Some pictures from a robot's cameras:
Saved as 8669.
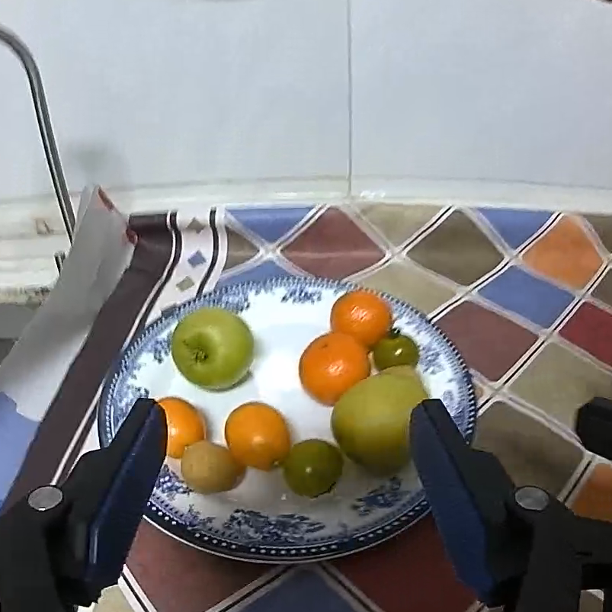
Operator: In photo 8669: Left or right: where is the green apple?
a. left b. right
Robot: a.
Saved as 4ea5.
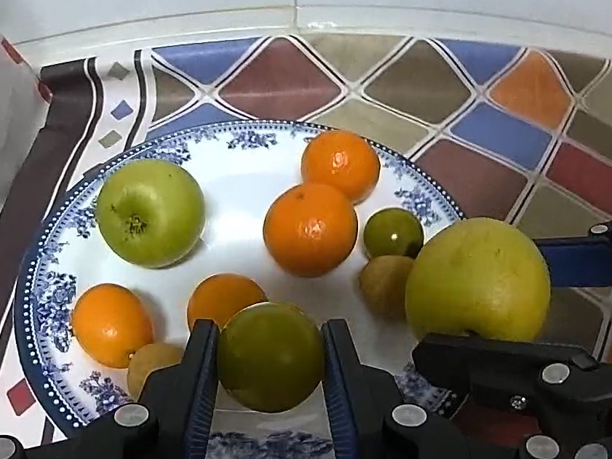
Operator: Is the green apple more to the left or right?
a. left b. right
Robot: a.
